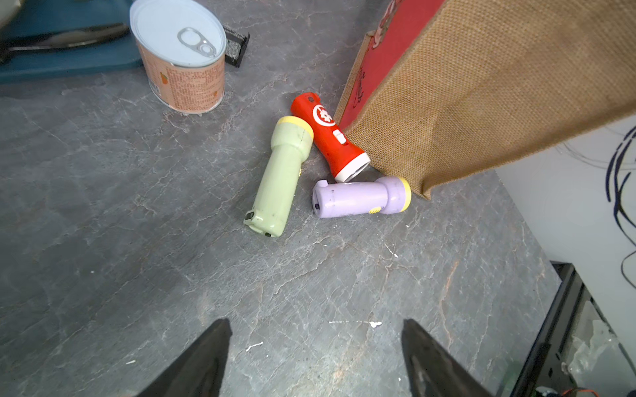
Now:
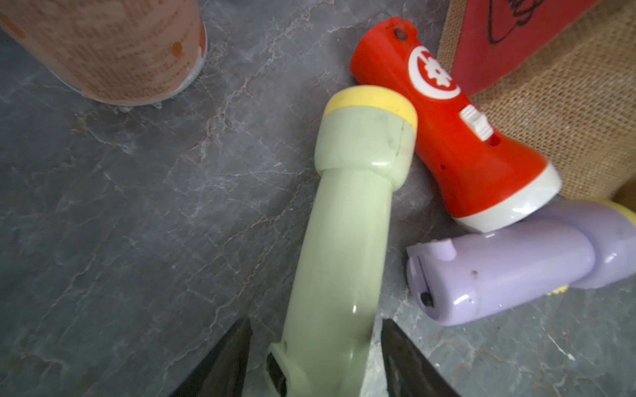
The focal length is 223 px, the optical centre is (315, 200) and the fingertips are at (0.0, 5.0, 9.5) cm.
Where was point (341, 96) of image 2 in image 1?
[282, 119]
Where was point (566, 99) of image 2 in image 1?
[381, 133]
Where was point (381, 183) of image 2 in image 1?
[296, 151]
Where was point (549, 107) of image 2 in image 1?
[376, 136]
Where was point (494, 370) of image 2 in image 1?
[354, 253]
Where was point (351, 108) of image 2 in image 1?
[285, 122]
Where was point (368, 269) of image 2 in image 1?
[289, 184]
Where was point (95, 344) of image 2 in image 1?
[168, 206]
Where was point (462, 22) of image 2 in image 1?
[349, 97]
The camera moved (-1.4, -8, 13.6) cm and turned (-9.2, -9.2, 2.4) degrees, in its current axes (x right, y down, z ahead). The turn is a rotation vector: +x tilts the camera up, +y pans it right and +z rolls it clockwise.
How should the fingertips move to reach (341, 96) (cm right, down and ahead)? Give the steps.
Match in image 1: (282, 119)
Lens distortion: small
Without the rotation = (282, 119) rotated by (9.2, 9.2, -2.4) degrees = (313, 78)
Shift in x = 313 - 341 = -28 px
Pixels from centre = 313 - 315 = -2 px
Depth = (focal length * move right - pixels from centre * move ahead) / shift = (223 * (-1.4) - (-2) * 13.6) / (-28) = (-312.2 - (-27.2)) / (-28) = -285 / (-28) = 10.2 cm
Right of the camera ≈ 1.2 cm
Down from the camera ≈ -4.5 cm
From the fingertips = (right, down, depth) - fingertips = (1.2, -4.5, 10.2) - (0.0, 5.0, 9.5) = (1.2, -9.5, 0.7) cm
Is that point where the fingertips would close? no
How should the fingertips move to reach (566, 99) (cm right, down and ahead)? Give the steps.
Match in image 1: (381, 133)
Lens distortion: small
Without the rotation = (381, 133) rotated by (9.2, 9.2, -2.4) degrees = (424, 82)
Shift in x = 424 - 566 = -142 px
Pixels from centre = 424 - 315 = 109 px
Depth = (focal length * move right - pixels from centre * move ahead) / shift = (223 * (-1.4) - 109 * 13.6) / (-142) = (-312.2 - 1482.4) / (-142) = -1794.6 / (-142) = 12.6 cm
Right of the camera ≈ 14.2 cm
Down from the camera ≈ -5.4 cm
From the fingertips = (right, down, depth) - fingertips = (14.2, -5.4, 12.6) - (0.0, 5.0, 9.5) = (14.2, -10.4, 3.1) cm
Is that point where the fingertips would close? no
